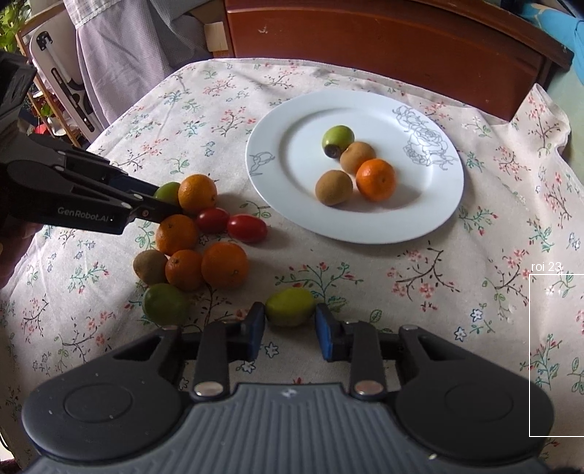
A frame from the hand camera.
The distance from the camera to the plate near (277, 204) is 21 centimeters.
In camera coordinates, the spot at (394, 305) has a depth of 17 centimeters.
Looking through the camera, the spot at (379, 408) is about 5 centimeters away.
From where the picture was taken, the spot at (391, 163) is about 23 centimeters away.
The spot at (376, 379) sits 6 centimeters from the camera.
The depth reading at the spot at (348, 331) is 10 centimeters.
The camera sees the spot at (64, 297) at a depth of 19 centimeters.
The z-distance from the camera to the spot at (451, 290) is 17 centimeters.
